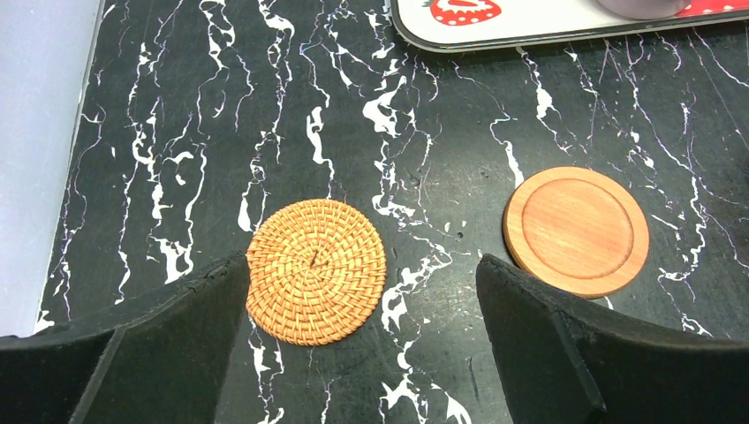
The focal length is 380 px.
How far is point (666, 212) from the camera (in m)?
0.25
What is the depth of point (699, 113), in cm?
27.7
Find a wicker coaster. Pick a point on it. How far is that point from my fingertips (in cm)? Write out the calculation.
Where the fingertips would meet: at (361, 261), depth ≈ 14.9 cm
Wicker coaster: at (316, 271), depth ≈ 25.2 cm
Forward = object depth - fingertip depth = 25.2 - 14.9 = 10.3 cm
Right of the fingertips ≈ -3.1 cm
Down from the fingertips ≈ 1.9 cm
Distance = √(forward² + right² + down²) = √(10.3² + (-3.1)² + 1.9²) = 10.9 cm
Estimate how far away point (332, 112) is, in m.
0.30
